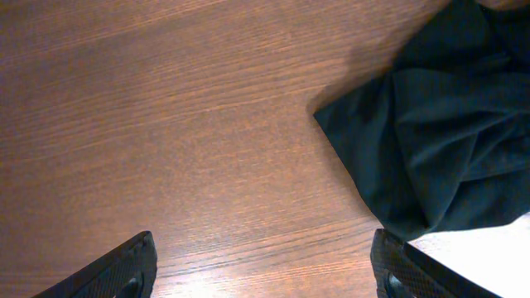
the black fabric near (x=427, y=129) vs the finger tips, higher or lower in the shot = higher
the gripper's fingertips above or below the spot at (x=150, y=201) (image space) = below
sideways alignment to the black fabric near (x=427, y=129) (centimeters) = 13.4 right
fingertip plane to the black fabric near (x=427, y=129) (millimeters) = 135
